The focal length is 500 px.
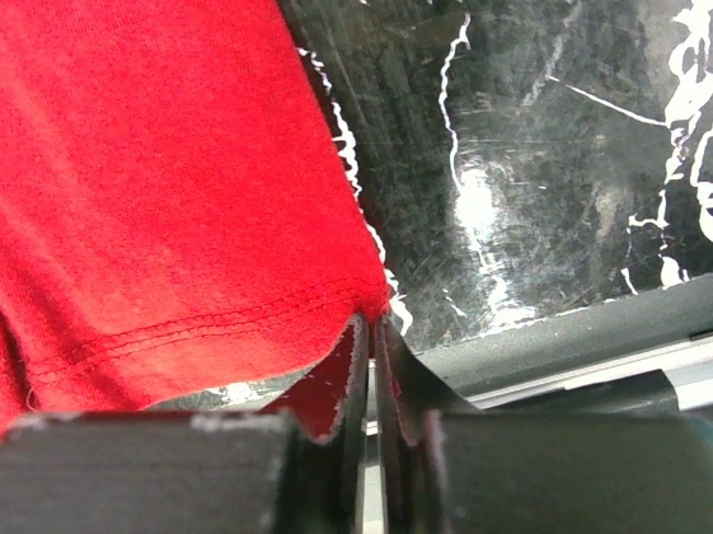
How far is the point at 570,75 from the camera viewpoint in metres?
0.11

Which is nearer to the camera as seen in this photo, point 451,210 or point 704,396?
point 451,210

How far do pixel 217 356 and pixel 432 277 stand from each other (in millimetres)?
68

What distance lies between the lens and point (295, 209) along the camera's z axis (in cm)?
13.0

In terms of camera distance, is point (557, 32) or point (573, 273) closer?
point (557, 32)

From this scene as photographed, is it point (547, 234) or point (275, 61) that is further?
point (547, 234)

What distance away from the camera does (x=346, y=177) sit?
0.423 feet

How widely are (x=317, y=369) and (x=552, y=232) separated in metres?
0.07

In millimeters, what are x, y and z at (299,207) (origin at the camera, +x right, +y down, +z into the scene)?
(-15, -15, 130)

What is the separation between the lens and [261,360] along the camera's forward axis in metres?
0.15

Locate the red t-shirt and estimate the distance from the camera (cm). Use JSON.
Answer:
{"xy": [131, 168], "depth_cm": 12.5}

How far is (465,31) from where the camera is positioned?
0.11m

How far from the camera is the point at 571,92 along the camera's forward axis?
115 millimetres

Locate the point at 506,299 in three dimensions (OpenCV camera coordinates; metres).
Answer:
(0.045, 0.010, 0.146)

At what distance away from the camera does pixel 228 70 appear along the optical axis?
114 mm

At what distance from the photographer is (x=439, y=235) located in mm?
137

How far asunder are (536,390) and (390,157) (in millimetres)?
110

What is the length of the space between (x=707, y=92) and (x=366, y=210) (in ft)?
0.29
